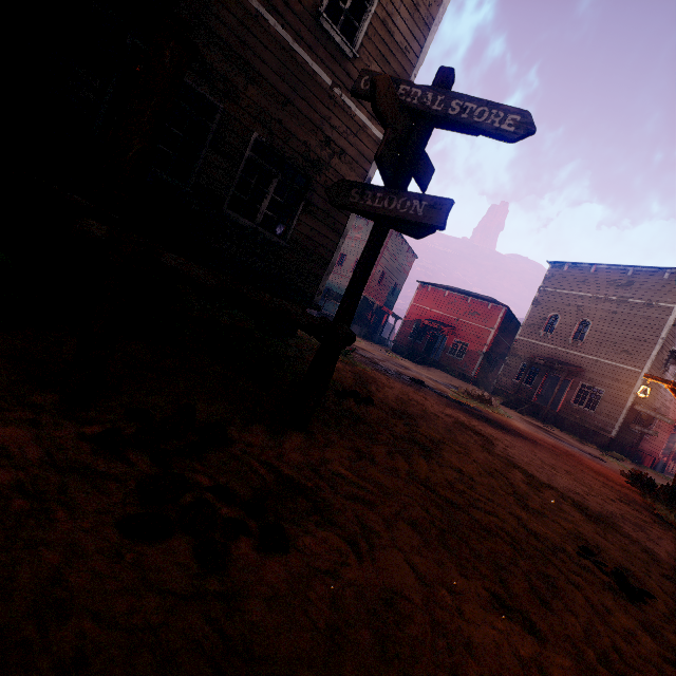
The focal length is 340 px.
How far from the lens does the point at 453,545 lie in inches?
78.4

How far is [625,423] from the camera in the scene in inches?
763

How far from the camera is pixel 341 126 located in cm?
695

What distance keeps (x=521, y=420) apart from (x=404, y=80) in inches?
602

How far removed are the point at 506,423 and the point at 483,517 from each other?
10087 millimetres

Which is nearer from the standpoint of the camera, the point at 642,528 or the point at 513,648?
the point at 513,648

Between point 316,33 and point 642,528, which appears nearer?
point 642,528

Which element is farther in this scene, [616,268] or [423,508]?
[616,268]

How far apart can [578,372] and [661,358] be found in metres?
4.02

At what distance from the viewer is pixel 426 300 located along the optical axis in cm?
3119

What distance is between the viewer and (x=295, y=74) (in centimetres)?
611

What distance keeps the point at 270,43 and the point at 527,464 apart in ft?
27.2

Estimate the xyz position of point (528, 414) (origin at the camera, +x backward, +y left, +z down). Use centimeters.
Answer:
(-2080, -1173, 471)

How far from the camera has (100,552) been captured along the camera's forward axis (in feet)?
3.42

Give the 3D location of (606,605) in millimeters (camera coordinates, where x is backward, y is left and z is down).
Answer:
(-2074, -1650, 1643)

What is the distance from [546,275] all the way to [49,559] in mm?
29941

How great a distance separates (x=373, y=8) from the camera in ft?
21.5

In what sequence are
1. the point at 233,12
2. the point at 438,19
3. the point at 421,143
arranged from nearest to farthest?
the point at 421,143 < the point at 233,12 < the point at 438,19

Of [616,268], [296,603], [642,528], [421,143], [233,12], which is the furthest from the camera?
[616,268]

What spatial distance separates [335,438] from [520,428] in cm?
1102

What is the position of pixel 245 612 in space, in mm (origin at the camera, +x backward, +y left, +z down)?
(-1049, 287, 851)

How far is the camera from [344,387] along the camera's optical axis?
207 inches

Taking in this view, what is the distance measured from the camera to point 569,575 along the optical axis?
2275mm
